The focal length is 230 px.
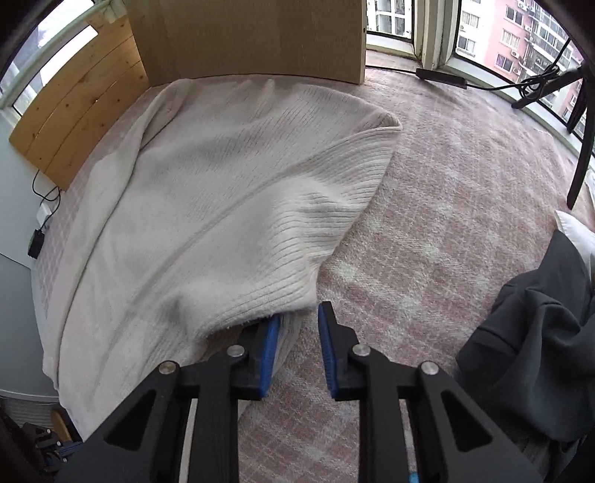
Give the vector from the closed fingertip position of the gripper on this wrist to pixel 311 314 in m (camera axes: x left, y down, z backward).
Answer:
(-0.007, 0.005, -0.007)

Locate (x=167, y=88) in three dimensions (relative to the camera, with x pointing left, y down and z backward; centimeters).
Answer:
(17.7, -21.7, -21.8)

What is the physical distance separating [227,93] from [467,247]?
329mm

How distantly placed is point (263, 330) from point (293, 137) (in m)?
0.165

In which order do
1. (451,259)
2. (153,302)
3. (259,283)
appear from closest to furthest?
1. (259,283)
2. (451,259)
3. (153,302)

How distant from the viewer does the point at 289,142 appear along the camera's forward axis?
18.7 cm

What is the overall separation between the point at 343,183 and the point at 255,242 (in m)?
0.069

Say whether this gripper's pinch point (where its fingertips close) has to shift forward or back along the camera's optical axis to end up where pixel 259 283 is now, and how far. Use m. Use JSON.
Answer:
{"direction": "back", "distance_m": 0.023}

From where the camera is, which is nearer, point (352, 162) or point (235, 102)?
point (352, 162)

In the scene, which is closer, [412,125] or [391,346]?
[391,346]

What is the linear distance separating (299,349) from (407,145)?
18.2 cm

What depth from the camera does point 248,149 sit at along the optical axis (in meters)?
0.198

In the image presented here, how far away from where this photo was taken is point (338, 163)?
152 mm

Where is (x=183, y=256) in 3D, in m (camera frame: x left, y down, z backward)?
(0.090, 0.007, -0.166)

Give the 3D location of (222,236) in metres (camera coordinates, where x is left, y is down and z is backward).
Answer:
(0.054, -0.009, -0.161)

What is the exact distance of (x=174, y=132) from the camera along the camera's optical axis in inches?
9.62

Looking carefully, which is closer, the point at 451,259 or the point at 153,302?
the point at 451,259

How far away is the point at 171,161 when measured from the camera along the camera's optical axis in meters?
0.219

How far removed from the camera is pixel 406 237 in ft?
0.466

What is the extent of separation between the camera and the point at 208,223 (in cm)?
17.4

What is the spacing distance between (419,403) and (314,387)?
7.9cm

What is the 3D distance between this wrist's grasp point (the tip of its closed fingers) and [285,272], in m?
0.034

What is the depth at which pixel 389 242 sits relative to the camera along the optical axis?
0.469 ft

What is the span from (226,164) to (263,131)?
1.84 inches

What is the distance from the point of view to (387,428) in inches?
1.64

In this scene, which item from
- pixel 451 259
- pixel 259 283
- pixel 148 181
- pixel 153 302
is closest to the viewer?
pixel 259 283

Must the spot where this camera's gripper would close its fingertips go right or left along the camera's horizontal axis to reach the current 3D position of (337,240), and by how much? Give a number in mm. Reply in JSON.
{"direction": "right", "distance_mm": 24}
